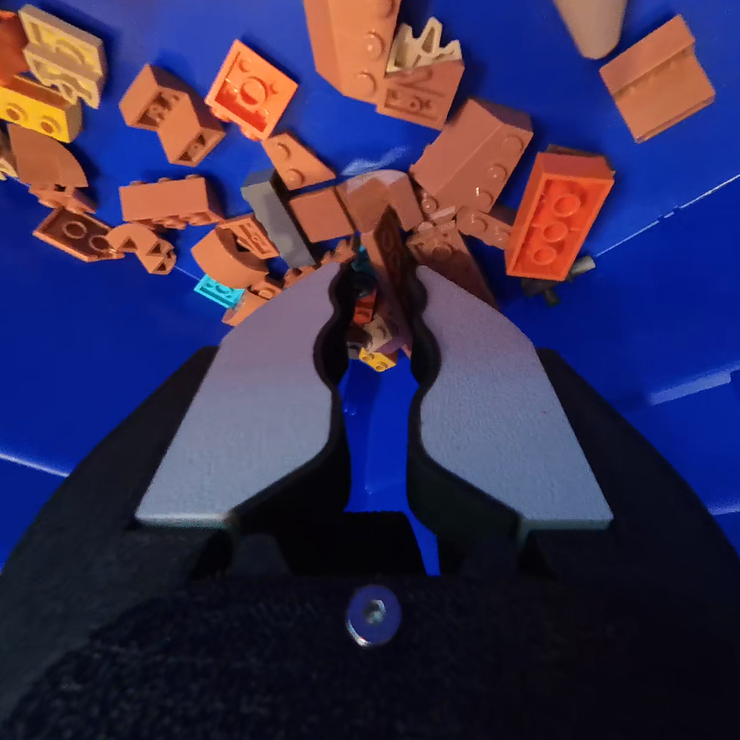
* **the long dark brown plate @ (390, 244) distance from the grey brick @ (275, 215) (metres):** 0.04
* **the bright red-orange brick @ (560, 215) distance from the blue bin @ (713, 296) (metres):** 0.04
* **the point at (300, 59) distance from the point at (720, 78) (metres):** 0.09
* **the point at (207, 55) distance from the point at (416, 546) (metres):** 0.12
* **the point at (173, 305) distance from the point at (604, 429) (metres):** 0.14
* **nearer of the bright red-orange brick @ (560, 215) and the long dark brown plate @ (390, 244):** bright red-orange brick
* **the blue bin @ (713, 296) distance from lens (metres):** 0.10
